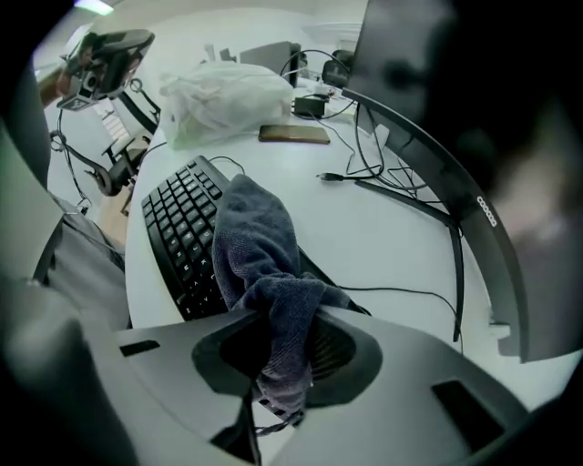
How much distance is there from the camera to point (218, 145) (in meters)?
0.243

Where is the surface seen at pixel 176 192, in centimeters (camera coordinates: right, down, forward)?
(-16.3, -6.0, 15.5)

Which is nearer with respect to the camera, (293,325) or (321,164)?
(293,325)

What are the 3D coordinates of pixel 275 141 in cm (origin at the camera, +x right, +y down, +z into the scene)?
(-3.6, -19.9, 25.7)

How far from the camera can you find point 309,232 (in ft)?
0.554

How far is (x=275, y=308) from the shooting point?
0.273ft

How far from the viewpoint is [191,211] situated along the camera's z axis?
0.142m

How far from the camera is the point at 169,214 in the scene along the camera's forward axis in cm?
14.0

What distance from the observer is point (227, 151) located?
234 mm

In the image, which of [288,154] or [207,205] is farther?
[288,154]

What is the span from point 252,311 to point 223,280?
1.70 inches

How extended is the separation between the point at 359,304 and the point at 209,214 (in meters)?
0.196

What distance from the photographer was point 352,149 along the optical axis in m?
0.270

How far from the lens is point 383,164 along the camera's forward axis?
0.847 ft

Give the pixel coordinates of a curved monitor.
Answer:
[428,146]

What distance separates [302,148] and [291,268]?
0.247 m

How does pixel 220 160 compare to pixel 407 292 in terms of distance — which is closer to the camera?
pixel 407 292

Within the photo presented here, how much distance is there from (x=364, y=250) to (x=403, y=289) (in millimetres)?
73
